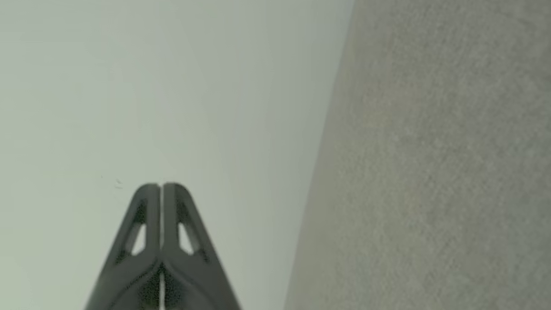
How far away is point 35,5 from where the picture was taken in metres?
0.52

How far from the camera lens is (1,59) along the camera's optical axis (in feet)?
1.74

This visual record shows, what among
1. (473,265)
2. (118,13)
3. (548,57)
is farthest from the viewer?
(118,13)

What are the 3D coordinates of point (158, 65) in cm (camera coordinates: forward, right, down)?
(59.4, -15.7, -12.4)

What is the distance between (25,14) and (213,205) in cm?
40.1

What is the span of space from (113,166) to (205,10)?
26.0 cm

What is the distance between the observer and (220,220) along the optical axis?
74.0 cm

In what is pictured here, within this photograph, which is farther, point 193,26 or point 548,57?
point 193,26

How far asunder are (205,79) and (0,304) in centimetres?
54.1

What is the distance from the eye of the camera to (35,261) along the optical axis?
66.1cm

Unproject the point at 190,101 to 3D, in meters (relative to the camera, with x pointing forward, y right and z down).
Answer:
(0.629, -0.119, -0.078)

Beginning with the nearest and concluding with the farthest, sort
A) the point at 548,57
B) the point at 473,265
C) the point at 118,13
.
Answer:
the point at 548,57 < the point at 473,265 < the point at 118,13

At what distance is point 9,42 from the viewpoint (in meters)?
0.53

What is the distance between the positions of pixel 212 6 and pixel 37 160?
1.076 ft

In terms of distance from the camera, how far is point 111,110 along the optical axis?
1.975ft

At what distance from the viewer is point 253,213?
2.400ft

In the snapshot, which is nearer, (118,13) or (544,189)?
(544,189)

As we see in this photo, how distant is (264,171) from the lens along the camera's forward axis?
0.71m

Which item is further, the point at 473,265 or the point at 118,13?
the point at 118,13

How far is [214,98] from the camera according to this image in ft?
2.09

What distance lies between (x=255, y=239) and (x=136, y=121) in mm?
276

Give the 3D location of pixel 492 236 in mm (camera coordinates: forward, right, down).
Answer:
(203, 85, 33)

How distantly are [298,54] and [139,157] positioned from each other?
0.27m
